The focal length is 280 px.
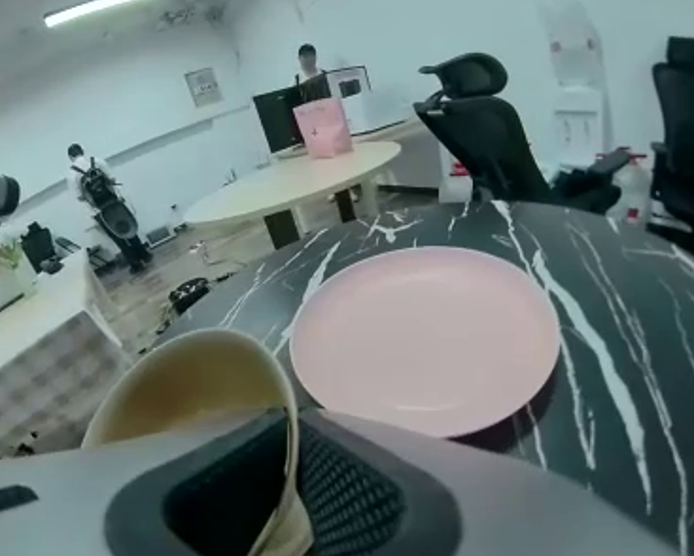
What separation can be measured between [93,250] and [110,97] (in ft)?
7.608

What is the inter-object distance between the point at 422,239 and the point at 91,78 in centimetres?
491.6

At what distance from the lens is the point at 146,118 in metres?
3.174

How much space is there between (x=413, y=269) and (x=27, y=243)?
15.901 feet

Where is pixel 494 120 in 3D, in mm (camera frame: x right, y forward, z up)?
(430, 730, 436)

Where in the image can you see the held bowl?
(182,381)

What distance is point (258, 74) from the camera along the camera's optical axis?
3.460m

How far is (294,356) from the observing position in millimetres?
256

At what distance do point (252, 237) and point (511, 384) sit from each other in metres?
2.980

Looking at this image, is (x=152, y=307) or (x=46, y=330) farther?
(x=152, y=307)

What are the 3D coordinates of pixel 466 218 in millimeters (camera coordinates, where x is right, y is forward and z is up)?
(212, 497, 103)

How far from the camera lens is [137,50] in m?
2.714

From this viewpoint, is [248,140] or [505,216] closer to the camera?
[505,216]

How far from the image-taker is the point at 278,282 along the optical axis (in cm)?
45.3

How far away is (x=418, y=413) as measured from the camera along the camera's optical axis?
8.45 inches

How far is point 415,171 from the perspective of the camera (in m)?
2.629

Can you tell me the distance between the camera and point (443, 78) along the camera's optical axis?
83.8cm

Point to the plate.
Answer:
(426, 337)

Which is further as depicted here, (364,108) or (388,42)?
(388,42)
